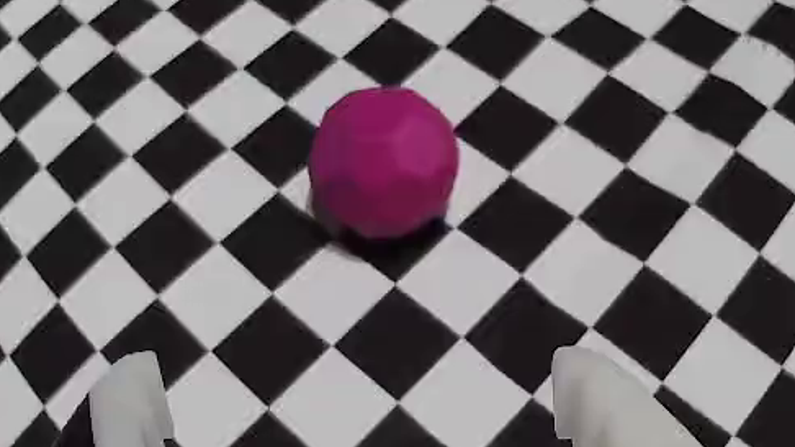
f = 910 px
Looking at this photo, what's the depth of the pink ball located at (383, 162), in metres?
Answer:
Estimated at 0.185 metres.
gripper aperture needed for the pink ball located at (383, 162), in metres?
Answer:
The pink ball located at (383, 162): about 0.032 metres.
